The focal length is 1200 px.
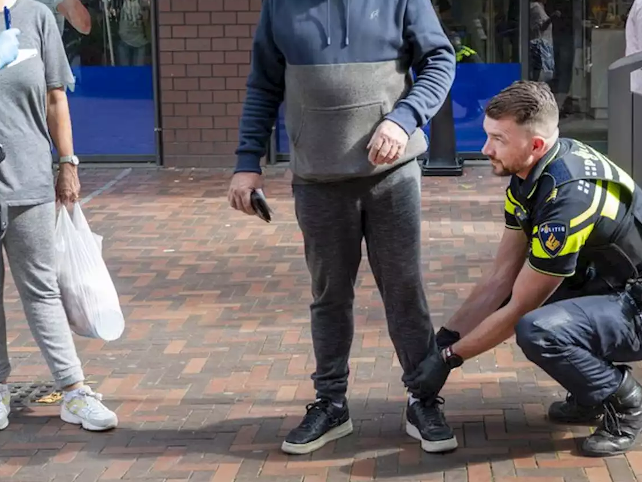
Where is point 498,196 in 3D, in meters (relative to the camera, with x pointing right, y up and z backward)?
(1.44, 0.36, -9.73)

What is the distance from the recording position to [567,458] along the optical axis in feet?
13.5

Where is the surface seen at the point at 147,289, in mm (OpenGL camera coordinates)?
(-1000, -281, -6928)

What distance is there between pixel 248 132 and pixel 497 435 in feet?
4.65

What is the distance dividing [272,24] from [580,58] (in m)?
8.21

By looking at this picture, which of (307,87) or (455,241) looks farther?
(455,241)

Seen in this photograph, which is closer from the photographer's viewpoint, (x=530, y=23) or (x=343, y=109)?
(x=343, y=109)

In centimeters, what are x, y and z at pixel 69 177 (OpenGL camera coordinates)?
(-97, 25, -464)

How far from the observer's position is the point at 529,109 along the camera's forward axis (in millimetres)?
3868

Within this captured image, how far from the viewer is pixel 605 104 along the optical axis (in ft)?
38.7

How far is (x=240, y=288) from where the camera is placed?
6862 mm

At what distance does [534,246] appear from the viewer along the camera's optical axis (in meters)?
3.87

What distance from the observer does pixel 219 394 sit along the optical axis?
498 centimetres

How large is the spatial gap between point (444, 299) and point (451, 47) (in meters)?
2.53

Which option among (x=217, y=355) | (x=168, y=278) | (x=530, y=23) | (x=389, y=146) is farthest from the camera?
(x=530, y=23)

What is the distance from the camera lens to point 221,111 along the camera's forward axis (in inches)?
450

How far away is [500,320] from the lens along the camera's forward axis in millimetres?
4012

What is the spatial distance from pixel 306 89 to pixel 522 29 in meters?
8.03

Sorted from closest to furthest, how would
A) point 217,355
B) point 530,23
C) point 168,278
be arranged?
point 217,355, point 168,278, point 530,23

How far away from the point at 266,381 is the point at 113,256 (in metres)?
2.99

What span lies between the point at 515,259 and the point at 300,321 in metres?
2.01

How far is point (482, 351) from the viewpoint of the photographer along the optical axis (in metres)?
4.05

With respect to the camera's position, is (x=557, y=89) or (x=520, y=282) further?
(x=557, y=89)
